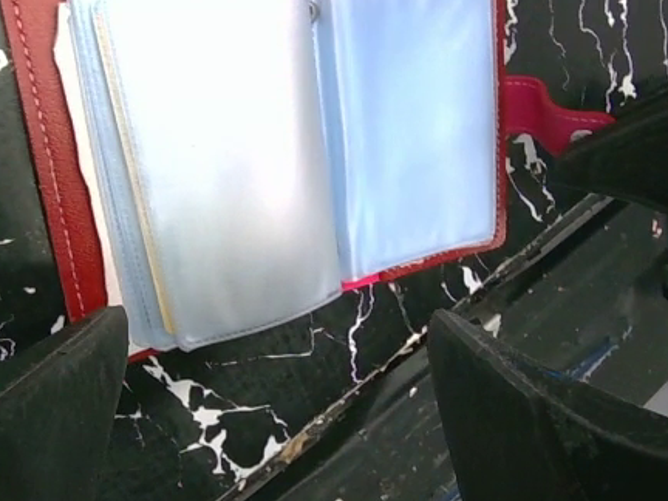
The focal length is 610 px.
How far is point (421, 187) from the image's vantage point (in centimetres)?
20.3

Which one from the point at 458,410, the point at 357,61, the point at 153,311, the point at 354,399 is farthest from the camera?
the point at 354,399

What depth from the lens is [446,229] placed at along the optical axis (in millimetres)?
213

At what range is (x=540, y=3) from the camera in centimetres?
23.1

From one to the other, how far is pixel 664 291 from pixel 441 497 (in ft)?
0.540

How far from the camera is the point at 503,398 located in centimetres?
10.3

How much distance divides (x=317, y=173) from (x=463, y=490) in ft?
0.314

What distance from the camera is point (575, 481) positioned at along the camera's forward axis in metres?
0.079

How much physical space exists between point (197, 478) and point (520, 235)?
0.514 feet

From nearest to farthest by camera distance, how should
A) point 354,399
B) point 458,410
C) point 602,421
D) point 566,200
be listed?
point 602,421
point 458,410
point 354,399
point 566,200

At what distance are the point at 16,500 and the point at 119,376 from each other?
57mm

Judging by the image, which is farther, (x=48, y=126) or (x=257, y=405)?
(x=257, y=405)

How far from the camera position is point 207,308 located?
16.9 centimetres

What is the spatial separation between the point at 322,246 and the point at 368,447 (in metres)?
0.094

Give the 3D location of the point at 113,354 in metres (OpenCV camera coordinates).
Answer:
(-0.050, 0.024, 0.134)

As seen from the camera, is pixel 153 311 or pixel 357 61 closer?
pixel 153 311

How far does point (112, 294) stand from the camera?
157mm

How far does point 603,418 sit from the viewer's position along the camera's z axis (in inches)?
3.33

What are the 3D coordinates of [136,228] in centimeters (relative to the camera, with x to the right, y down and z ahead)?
(-5.1, -0.6, 15.4)

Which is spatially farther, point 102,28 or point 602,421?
point 102,28

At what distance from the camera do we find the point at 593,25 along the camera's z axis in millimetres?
250

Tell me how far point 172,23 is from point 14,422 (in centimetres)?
10.5

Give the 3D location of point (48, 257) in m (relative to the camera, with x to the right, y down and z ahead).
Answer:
(-0.074, 0.002, 0.151)
